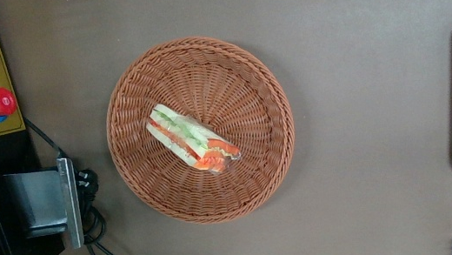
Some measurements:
the basket_width: 291 millimeters
the basket range from camera: 540 millimeters
